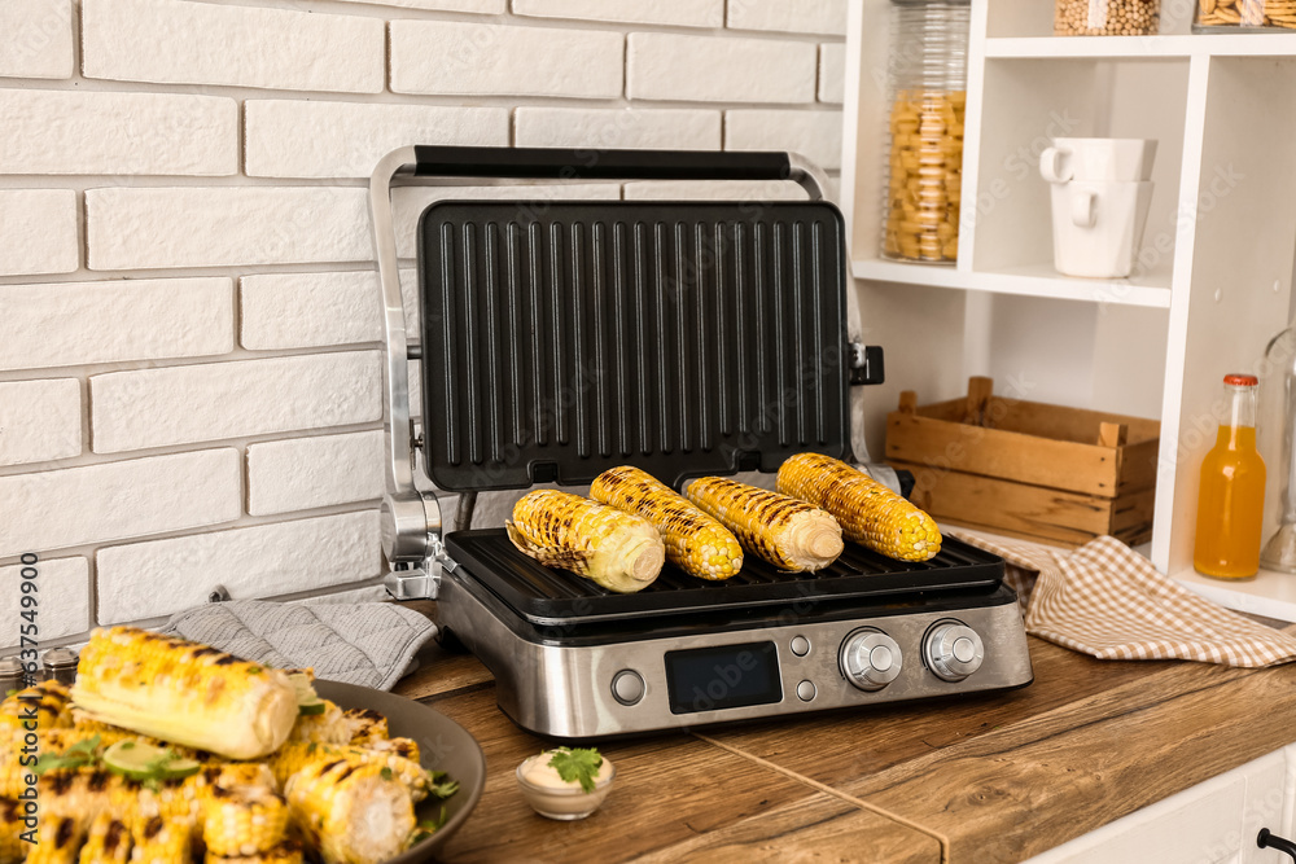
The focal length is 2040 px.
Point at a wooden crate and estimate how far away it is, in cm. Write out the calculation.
Location: (1027, 466)
Endpoints: (887, 441), (1154, 490)
Size in pixels = √((1154 - 887)² + (490 - 441)²) = 271 px
Physical size ≈ 23.8 cm
Distance from the camera = focal length · physical size / size in pixels = 2040 · 23.8 / 271 = 179.2 cm
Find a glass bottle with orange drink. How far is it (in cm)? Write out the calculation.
Location: (1231, 488)
Endpoints: (1224, 577), (1242, 375)
Size in pixels = √((1242 - 1224)² + (577 - 375)²) = 203 px
Physical size ≈ 16.1 cm
Distance from the camera = focal length · physical size / size in pixels = 2040 · 16.1 / 203 = 161.8 cm
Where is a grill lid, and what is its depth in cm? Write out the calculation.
Location: (629, 341)
Endpoints: (423, 352), (843, 329)
Size in pixels = √((843 - 423)² + (352 - 329)²) = 421 px
Physical size ≈ 32.1 cm
Distance from the camera = focal length · physical size / size in pixels = 2040 · 32.1 / 421 = 155.5 cm
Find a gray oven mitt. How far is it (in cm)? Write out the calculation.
Location: (314, 636)
Endpoints: (169, 623), (420, 647)
Size in pixels = √((420 - 169)² + (647 - 623)²) = 252 px
Physical size ≈ 17.9 cm
Distance from the camera = focal length · physical size / size in pixels = 2040 · 17.9 / 252 = 144.9 cm
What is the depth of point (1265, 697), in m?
1.427
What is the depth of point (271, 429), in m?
1.544
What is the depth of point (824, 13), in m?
1.800
